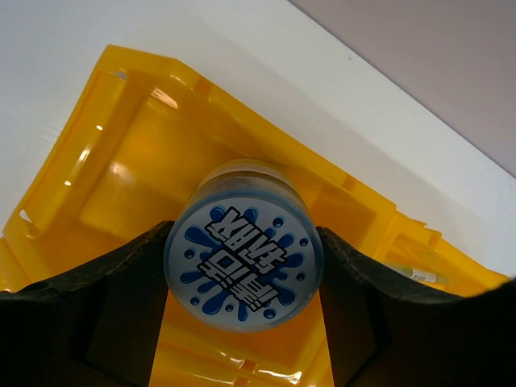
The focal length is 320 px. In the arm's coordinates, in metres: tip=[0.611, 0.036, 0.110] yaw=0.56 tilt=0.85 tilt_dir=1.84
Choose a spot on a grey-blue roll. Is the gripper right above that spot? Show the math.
Grey-blue roll: at (239, 256)
Going straight down, the gripper lands at: (245, 231)
Gap right in the image ~ -0.011 m
Gap up in the image ~ -0.003 m
Image right, in the arm's axes = (cos(yaw), sin(yaw)) = (cos(0.56), sin(0.56)) = (0.847, 0.531)
Image up, in the arm's axes = (-sin(yaw), cos(yaw)) = (-0.531, 0.847)
Move = gap right * image right + gap up * image up = -0.011 * (0.847, 0.531) + (-0.003) * (-0.531, 0.847) = (-0.008, -0.008) m
New position = tip + move = (0.611, 0.036) + (-0.008, -0.008) = (0.603, 0.028) m
Distance to move = sqrt((-0.008)**2 + (-0.008)**2) = 0.011 m
Lined up (within 0.02 m)? 0.011 < 0.02, so yes
